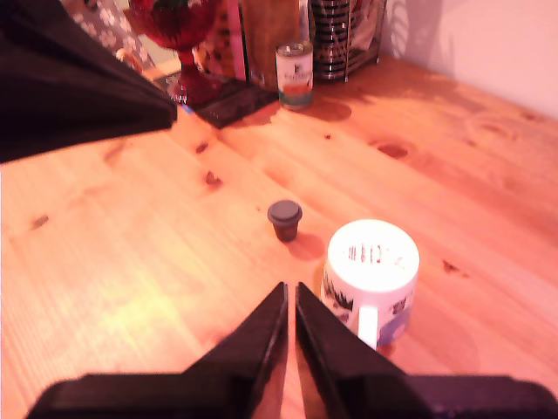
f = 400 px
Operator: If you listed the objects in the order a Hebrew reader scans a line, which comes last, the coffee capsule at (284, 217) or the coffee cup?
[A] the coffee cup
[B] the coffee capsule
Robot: B
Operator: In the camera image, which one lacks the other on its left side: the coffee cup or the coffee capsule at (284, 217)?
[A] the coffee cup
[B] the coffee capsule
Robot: B
